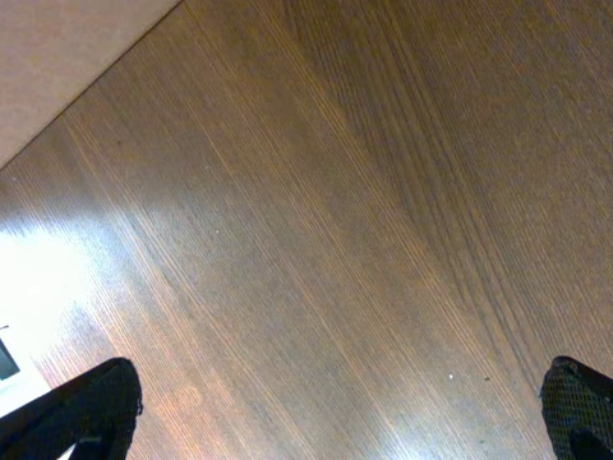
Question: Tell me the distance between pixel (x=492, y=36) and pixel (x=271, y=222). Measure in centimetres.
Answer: roughly 19.8 cm

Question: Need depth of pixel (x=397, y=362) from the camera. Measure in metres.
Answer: roughly 0.307 m

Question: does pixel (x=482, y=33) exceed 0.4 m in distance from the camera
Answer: nope

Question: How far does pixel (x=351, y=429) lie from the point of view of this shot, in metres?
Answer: roughly 0.328 m

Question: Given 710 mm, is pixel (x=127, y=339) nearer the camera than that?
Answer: yep

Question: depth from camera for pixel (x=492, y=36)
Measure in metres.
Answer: roughly 0.253 m

